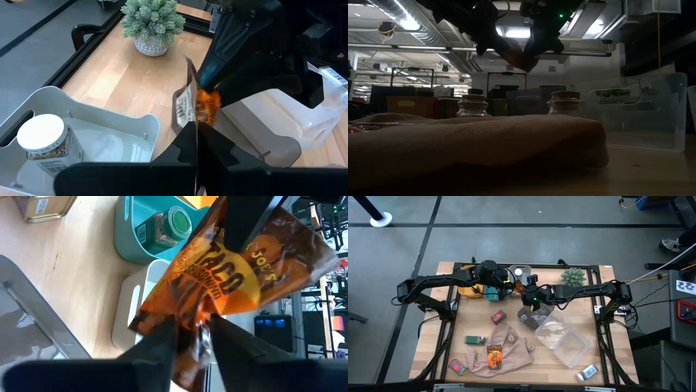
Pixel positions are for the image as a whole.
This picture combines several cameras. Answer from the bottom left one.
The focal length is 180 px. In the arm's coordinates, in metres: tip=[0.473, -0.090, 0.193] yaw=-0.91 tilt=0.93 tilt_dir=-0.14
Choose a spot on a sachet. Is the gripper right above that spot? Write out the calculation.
Sachet: pixel (228, 285)
Spot straight below the gripper: (190, 324)
Error right in the picture ≈ 0.012 m
Error up in the picture ≈ 0.022 m
Picture right, in the arm's axes = (cos(yaw), sin(yaw)) = (cos(-0.91), sin(-0.91)) = (0.614, -0.790)
Picture up, in the arm's axes = (-sin(yaw), cos(yaw)) = (0.790, 0.614)
Move = error right * picture right + error up * picture up = 0.012 * (0.614, -0.790) + 0.022 * (0.790, 0.614) = (0.025, 0.004) m
Goal = tip + move = (0.473, -0.090) + (0.025, 0.004) = (0.498, -0.086) m
Length of the move = sqrt(0.025^2 + 0.004^2) = 0.025 m
Lined up (within 0.02 m)? 0.025 >= 0.02, so no
